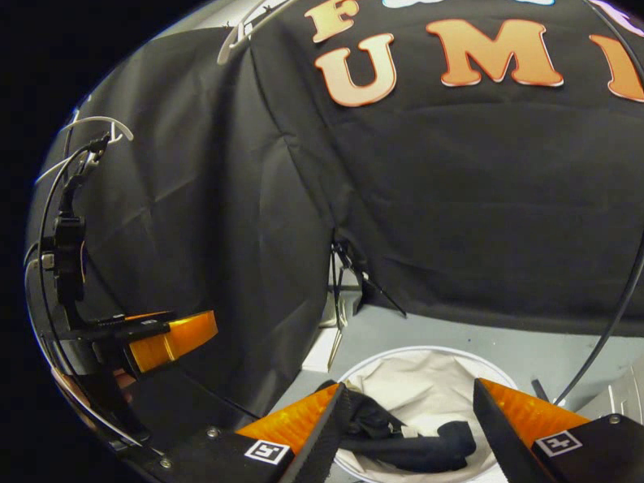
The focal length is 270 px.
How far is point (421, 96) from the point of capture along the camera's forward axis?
63.5cm

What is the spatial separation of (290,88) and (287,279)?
91.3cm

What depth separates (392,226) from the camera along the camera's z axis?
98.4 centimetres

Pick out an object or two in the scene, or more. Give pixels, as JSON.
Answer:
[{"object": "clothes", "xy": [408, 447]}, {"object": "hamper", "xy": [425, 356]}]

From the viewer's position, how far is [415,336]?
3.536 ft

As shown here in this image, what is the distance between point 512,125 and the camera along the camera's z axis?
514mm

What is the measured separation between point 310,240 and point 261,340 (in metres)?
0.560

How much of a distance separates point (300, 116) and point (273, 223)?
496mm

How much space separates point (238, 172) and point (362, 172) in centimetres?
48.4

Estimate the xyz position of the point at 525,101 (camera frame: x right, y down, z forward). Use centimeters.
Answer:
(49.7, -46.9, 44.8)

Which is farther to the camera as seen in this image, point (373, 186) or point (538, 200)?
point (373, 186)

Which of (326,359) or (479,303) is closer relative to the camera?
(479,303)

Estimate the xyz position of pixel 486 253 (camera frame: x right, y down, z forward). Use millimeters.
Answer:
(582, 41, 795)

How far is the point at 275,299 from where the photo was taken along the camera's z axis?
3.715 ft

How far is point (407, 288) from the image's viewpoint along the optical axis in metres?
1.143

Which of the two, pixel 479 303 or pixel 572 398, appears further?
pixel 479 303

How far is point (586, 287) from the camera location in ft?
1.872

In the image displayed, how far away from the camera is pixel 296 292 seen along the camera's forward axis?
116.6 cm
